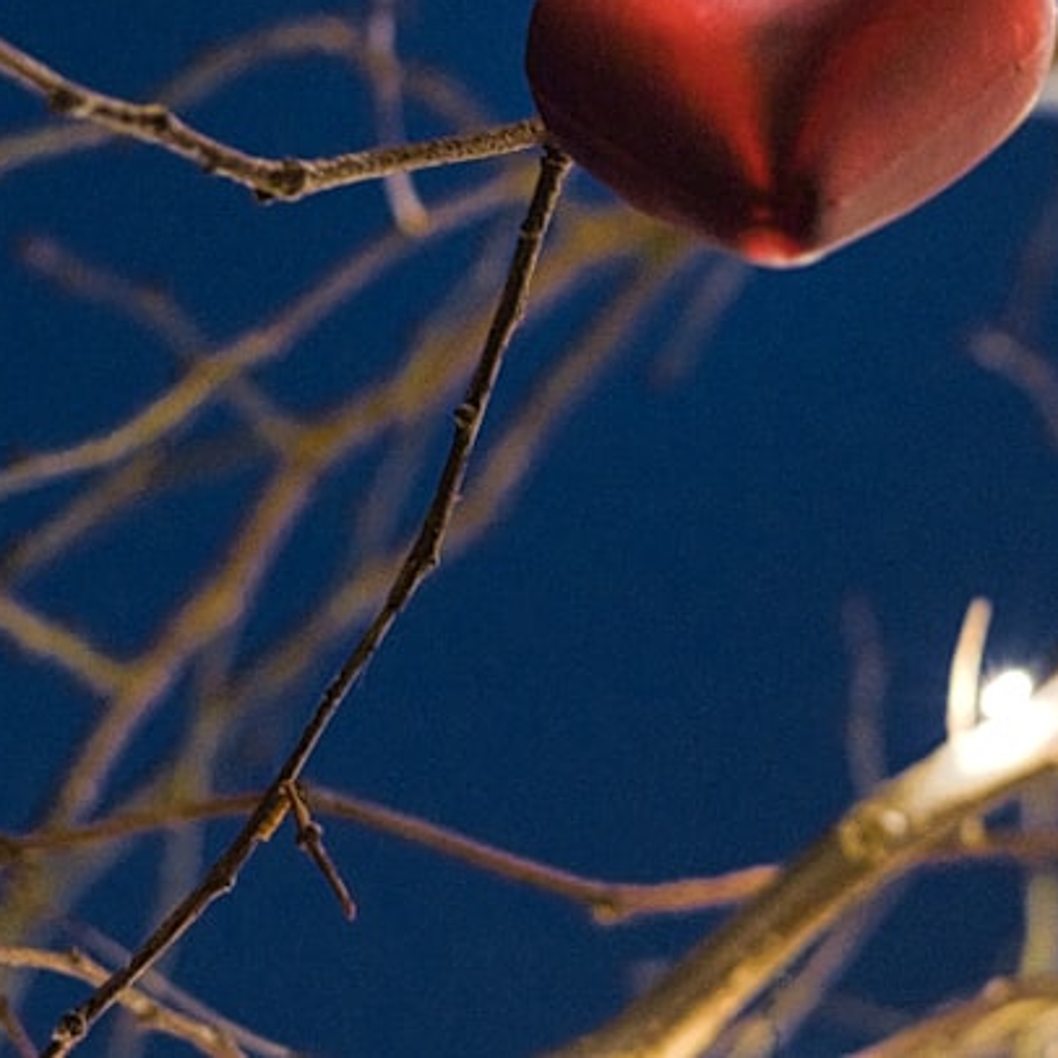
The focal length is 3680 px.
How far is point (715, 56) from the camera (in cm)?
53.7
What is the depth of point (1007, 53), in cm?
55.4
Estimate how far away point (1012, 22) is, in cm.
55.3
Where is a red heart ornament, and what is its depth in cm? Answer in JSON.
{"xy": [790, 61], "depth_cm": 54.0}
